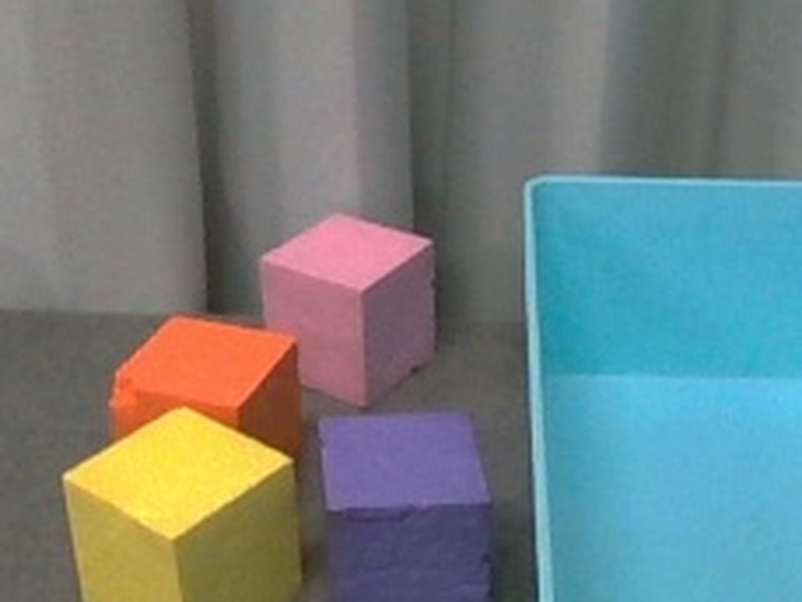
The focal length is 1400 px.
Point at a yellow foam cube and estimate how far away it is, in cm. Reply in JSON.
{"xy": [183, 509], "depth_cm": 47.7}
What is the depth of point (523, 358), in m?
0.702
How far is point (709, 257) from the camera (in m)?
0.644
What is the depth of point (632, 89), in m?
0.690
